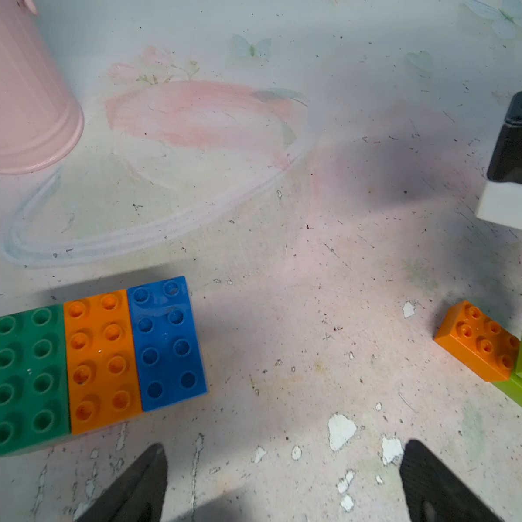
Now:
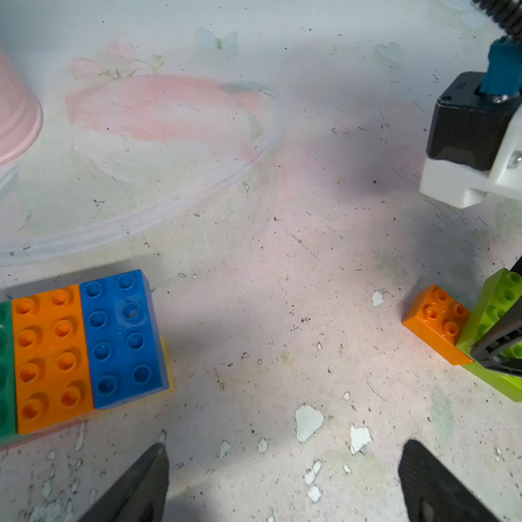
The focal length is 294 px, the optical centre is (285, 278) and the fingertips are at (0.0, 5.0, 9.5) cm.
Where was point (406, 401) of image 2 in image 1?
[437, 414]
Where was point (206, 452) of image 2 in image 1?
[242, 457]
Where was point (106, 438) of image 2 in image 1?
[146, 439]
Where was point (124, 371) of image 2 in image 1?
[172, 376]
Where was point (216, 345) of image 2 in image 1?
[250, 351]
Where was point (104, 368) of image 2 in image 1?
[152, 373]
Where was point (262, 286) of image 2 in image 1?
[295, 294]
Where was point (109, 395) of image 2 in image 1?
[158, 400]
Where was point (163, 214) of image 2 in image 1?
[199, 219]
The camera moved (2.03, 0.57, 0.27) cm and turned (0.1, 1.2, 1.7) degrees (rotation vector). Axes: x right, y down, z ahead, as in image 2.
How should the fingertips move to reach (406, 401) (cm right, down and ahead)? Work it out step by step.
Match in image 1: (437, 414)
Lens distortion: small
With the camera's turn undone = (437, 414) rotated by (-0.1, -1.2, -1.7) degrees = (433, 409)
Parallax in x = 433 - 406 = 27 px
Pixels from centre = 433 - 285 = 148 px
Depth = (focal length * move right - pixels from centre * move ahead) / parallax = (294 * 2.03 - 148 * 0.27) / 27 = (596.82 - 39.96) / 27 = 556.86 / 27 = 20.6 cm
Right of the camera ~ 8.5 cm
Down from the camera ~ 8.0 cm
Offset = (right, down, depth) - fingertips = (8.5, 8.0, 20.6) - (0.0, 5.0, 9.5) = (8.5, 3.0, 11.1) cm
Between the fingers? no
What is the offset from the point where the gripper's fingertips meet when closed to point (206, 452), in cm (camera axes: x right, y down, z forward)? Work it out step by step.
Match in image 1: (242, 457)
Lens distortion: small
With the camera's turn undone = (242, 457) rotated by (-0.1, -1.2, -1.7) degrees = (241, 460)
Parallax in x = 241 - 206 = 35 px
Pixels from centre = 241 - 285 = -44 px
Depth = (focal length * move right - pixels from centre * move ahead) / parallax = (294 * 2.03 - (-44) * 0.27) / 35 = (596.82 - (-11.88)) / 35 = 608.7 / 35 = 17.4 cm
Right of the camera ~ -4.6 cm
Down from the camera ~ 9.6 cm
Offset = (right, down, depth) - fingertips = (-4.6, 9.6, 17.4) - (0.0, 5.0, 9.5) = (-4.6, 4.6, 7.9) cm
Between the fingers? no
